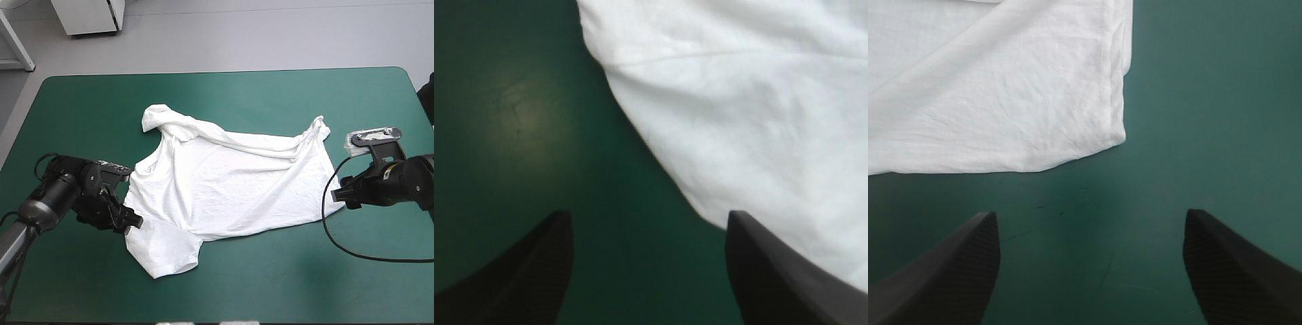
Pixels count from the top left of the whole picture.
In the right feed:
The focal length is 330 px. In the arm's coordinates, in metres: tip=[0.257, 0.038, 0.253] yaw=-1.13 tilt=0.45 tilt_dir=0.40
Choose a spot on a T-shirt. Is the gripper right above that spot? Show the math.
T-shirt: pixel (1004, 88)
Where the gripper would land: (1080, 200)
Gap right in the picture ~ -0.069 m
Gap up in the picture ~ 0.098 m
Picture right, in the arm's axes = (cos(yaw), sin(yaw)) = (cos(-1.13), sin(-1.13)) = (0.427, -0.904)
Picture up, in the arm's axes = (-sin(yaw), cos(yaw)) = (0.904, 0.427)
Move = gap right * picture right + gap up * picture up = -0.069 * (0.427, -0.904) + 0.098 * (0.904, 0.427) = (0.059, 0.104) m
Goal = tip + move = (0.257, 0.038) + (0.059, 0.104) = (0.316, 0.142) m
Distance to move = sqrt(0.059**2 + 0.104**2) = 0.120 m
Lined up (within 0.02 m)? 0.120 >= 0.02, so no
